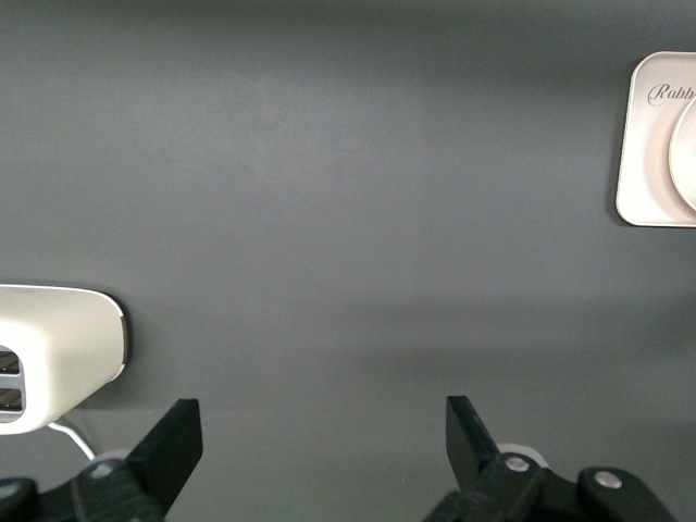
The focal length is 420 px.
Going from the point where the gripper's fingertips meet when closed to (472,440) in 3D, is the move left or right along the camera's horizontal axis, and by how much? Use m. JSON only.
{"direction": "right", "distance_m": 0.044}

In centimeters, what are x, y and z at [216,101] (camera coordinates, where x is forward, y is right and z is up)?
(55.0, -17.6, 21.5)

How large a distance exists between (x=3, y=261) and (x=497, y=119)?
2.305 feet

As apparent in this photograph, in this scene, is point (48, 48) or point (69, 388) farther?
point (48, 48)

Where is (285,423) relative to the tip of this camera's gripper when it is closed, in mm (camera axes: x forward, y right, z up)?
(456, -87, -171)

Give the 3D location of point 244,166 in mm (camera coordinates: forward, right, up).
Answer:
(563, -144, 132)

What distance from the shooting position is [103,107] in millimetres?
550

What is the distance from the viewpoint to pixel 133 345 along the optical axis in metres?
0.601

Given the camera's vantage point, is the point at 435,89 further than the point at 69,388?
Yes

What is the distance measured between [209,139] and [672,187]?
62.9cm

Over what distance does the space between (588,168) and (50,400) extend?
70.9cm

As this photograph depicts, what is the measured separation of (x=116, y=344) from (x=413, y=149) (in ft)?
1.566

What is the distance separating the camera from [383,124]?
55.5 centimetres

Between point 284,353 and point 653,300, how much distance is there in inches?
20.86

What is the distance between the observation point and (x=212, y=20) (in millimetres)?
535

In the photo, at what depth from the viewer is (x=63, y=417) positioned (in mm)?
615

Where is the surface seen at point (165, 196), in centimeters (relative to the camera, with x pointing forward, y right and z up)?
(56.8, -25.1, 9.4)

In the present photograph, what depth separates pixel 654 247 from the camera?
0.582 meters

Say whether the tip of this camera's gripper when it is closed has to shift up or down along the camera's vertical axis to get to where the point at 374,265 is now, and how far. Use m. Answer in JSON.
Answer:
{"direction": "up", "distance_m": 0.062}

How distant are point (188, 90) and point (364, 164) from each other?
0.250 m

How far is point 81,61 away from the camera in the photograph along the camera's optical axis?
1.776ft

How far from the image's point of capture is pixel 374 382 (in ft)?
2.003

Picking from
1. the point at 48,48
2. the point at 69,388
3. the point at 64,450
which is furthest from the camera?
the point at 64,450

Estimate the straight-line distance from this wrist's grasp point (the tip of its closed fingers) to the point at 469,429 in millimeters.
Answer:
62

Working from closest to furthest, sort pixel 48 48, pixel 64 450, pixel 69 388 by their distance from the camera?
1. pixel 69 388
2. pixel 48 48
3. pixel 64 450

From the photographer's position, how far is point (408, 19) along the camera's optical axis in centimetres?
53.5

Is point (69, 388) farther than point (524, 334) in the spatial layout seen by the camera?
No
